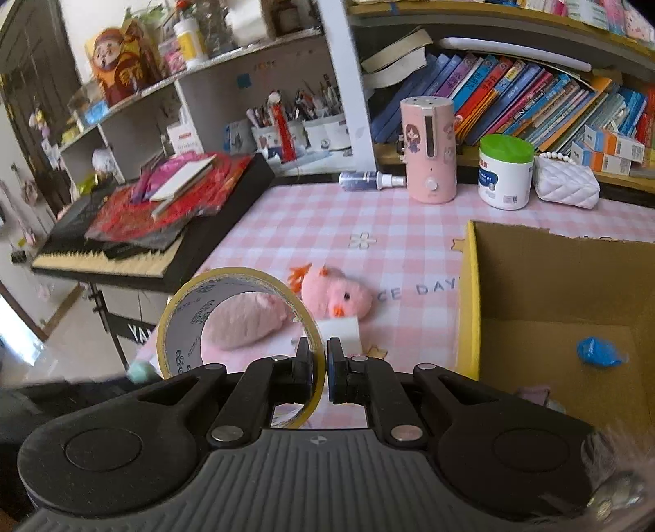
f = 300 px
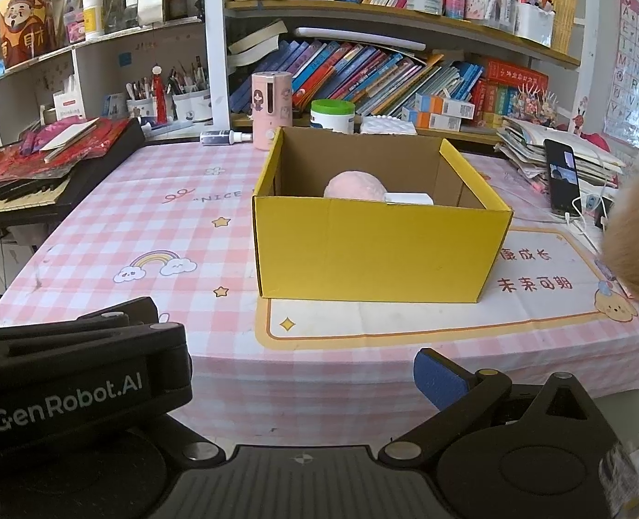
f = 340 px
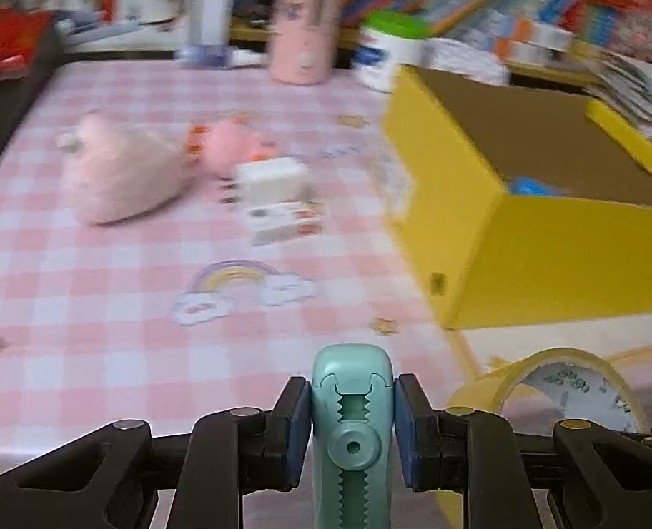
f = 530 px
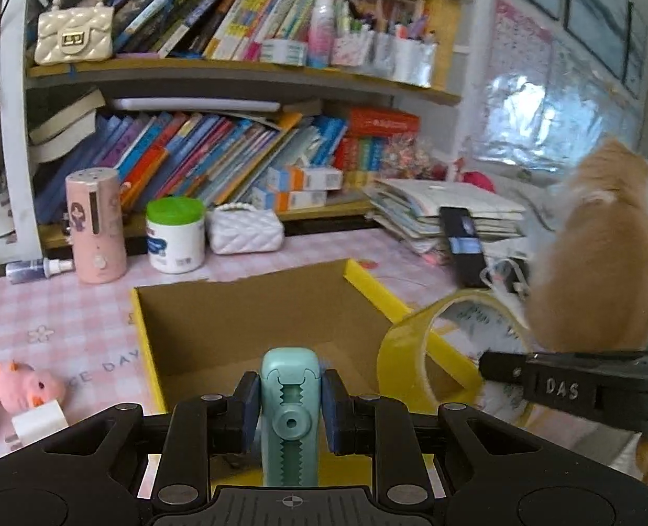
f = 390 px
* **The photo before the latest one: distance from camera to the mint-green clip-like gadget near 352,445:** 12.7 cm
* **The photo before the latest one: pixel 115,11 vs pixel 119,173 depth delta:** 25.9 cm
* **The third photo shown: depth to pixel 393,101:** 45.9 cm
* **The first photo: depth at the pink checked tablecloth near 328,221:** 47.9 cm
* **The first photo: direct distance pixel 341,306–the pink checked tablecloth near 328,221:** 21.3 cm
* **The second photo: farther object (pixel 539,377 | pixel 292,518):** pixel 539,377
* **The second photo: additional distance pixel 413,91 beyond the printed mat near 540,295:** 39.2 cm
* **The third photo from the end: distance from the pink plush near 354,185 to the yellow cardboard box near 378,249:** 12.9 cm
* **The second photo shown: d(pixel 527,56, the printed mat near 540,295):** 94.5 cm
